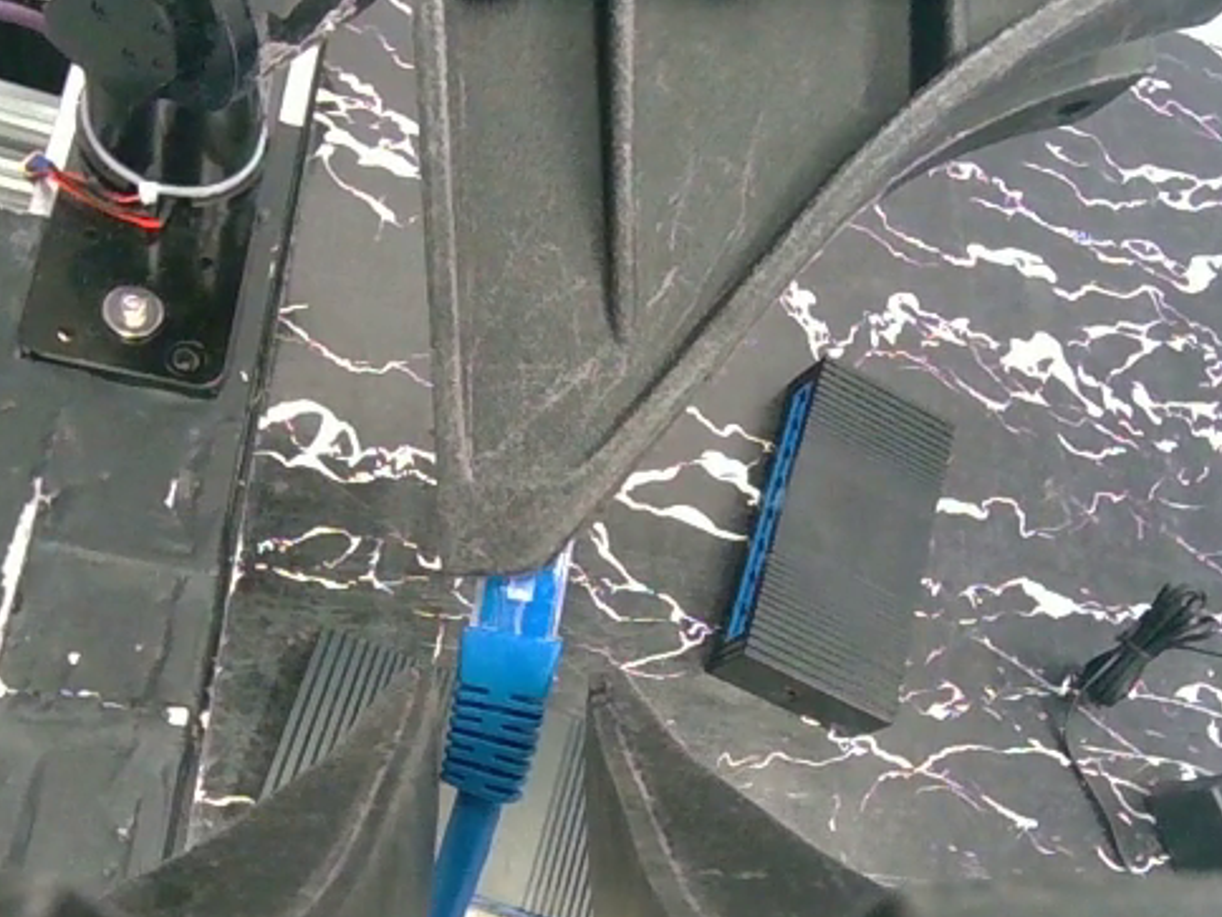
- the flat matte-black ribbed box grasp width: 7.0 cm
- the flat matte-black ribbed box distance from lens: 42.3 cm
